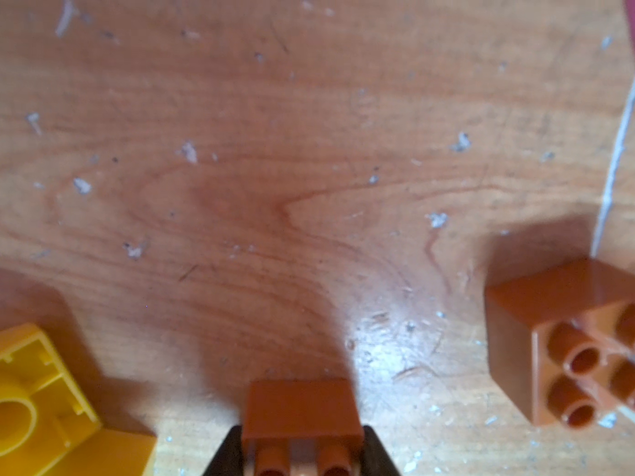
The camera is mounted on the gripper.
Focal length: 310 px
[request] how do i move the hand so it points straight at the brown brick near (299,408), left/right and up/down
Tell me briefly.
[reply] 0.1 centimeters right and 1.6 centimeters up.
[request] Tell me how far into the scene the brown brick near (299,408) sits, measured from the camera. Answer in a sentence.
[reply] That's 8.6 centimeters.
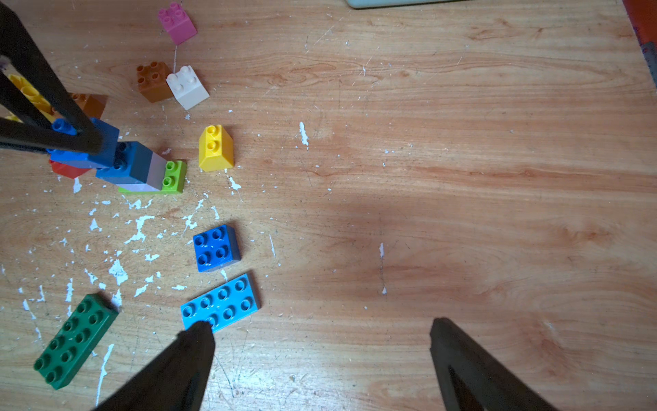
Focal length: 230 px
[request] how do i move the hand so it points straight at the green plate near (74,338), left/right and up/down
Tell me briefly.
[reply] 21.4 centimeters left and 10.1 centimeters down.
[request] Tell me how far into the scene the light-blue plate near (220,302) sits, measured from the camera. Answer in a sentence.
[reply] That's 20.4 centimeters.
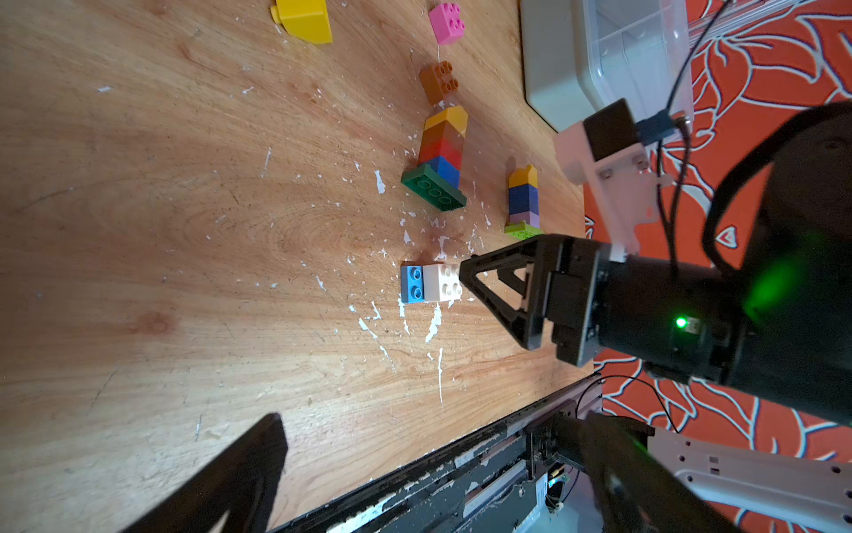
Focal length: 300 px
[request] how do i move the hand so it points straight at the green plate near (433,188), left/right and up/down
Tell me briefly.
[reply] 0.3 centimeters right and 1.5 centimeters up.
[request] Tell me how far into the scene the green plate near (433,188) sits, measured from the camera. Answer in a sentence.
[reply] That's 28.4 centimeters.
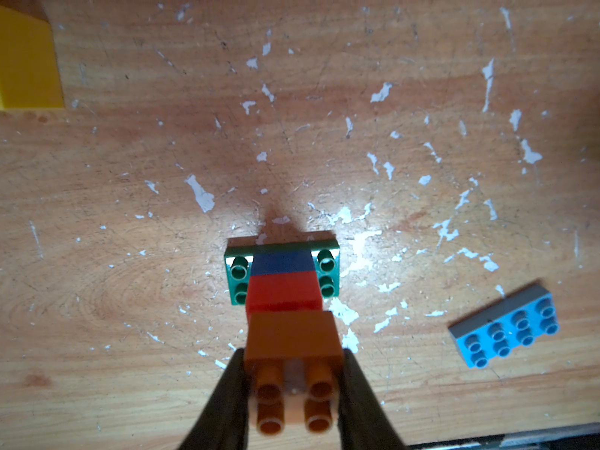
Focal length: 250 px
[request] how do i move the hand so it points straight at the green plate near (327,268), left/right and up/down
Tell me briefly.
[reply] 2.1 centimeters right and 0.2 centimeters up.
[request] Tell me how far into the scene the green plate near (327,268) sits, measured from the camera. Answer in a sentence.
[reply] That's 13.9 centimeters.
